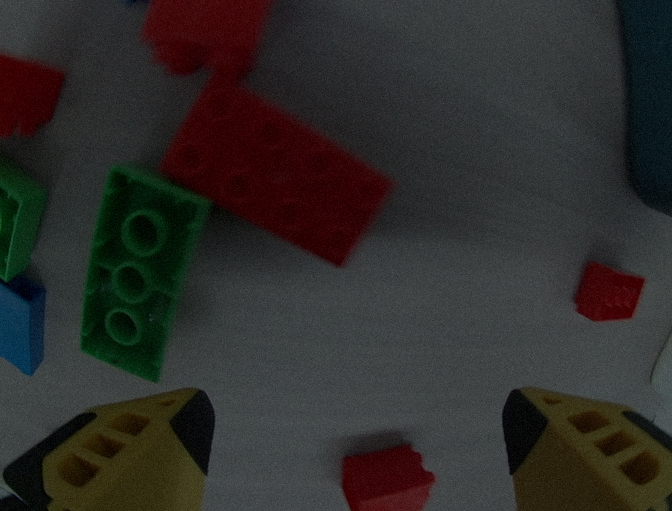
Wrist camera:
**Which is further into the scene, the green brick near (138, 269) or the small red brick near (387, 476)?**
small red brick

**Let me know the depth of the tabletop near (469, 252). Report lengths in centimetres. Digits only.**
14.4

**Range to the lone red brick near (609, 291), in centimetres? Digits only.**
15.8

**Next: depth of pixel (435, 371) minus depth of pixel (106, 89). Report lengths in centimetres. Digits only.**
7.0

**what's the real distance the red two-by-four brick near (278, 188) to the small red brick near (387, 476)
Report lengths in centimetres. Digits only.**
14.3

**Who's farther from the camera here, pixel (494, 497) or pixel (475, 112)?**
pixel (494, 497)

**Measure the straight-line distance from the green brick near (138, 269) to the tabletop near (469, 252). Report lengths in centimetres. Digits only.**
12.5

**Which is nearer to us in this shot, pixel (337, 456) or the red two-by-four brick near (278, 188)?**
red two-by-four brick near (278, 188)

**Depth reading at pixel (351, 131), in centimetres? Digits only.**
11.6

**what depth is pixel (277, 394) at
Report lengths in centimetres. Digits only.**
13.5

